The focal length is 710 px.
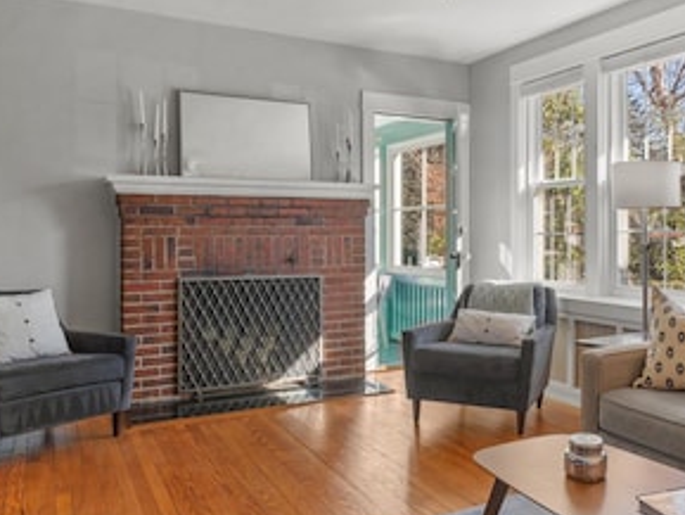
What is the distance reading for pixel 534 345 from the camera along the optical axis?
3.68m

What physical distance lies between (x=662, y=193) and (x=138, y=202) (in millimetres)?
3006

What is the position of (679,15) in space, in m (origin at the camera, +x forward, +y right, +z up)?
(3.54, 1.81, 1.30)

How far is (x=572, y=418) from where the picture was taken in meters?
4.00

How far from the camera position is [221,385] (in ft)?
15.4

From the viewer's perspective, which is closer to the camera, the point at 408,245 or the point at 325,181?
the point at 325,181

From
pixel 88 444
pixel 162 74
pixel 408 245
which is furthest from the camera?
pixel 408 245

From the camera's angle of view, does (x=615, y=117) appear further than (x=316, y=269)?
No

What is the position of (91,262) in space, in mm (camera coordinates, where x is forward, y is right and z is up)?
(4585, -1456, -14)

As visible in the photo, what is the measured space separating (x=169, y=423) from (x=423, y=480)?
1.66 meters

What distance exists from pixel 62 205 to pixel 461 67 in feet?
9.78

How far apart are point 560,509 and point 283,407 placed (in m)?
2.82

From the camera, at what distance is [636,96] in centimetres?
400

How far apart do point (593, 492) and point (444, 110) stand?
3948mm

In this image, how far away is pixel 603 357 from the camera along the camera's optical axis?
2889 millimetres

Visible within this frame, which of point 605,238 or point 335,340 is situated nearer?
point 605,238

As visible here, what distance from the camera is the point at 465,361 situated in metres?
3.77

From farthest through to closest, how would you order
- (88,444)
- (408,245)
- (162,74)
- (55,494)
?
(408,245) > (162,74) > (88,444) > (55,494)

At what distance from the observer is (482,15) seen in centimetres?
431

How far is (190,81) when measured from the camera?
4.75 m

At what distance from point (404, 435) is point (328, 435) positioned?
39 centimetres

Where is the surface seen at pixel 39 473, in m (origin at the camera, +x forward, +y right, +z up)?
(3.48, -1.30, -0.94)

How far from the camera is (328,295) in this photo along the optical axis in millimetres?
5011
